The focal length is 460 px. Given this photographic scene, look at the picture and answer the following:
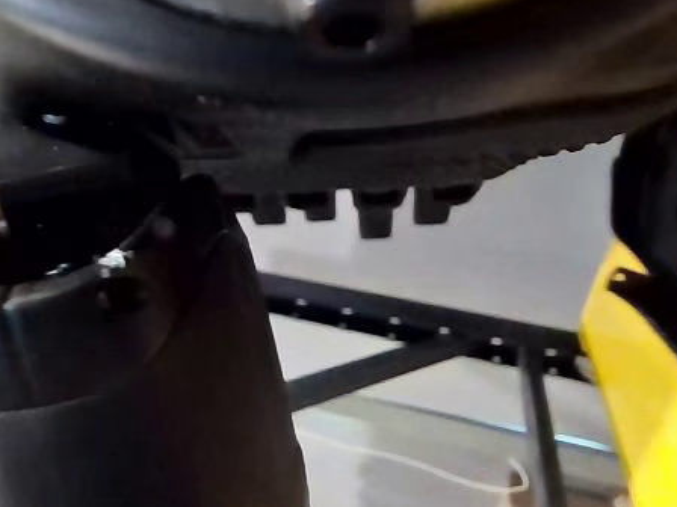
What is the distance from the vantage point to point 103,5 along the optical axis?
1.81 inches

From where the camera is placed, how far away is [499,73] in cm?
6.0

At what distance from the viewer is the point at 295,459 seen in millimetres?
82

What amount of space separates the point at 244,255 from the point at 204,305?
0.49 inches

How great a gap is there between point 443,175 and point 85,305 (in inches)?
2.39

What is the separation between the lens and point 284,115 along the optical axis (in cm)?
6.0

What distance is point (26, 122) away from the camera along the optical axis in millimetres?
57

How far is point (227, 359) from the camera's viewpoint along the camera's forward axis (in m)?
0.064

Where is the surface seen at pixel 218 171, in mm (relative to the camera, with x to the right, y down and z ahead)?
(-21, -14, 78)

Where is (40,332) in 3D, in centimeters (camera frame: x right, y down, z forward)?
(-3.3, 0.9, 4.8)

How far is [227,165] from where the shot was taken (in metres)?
0.076

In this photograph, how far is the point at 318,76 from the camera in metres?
0.056

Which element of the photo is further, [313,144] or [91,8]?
[313,144]

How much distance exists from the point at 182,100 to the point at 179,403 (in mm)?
39

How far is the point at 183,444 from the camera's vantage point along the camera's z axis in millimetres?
58

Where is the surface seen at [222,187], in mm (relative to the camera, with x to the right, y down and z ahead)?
(-22, -13, 86)

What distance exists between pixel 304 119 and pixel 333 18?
14 mm

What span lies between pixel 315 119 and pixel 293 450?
0.190 ft
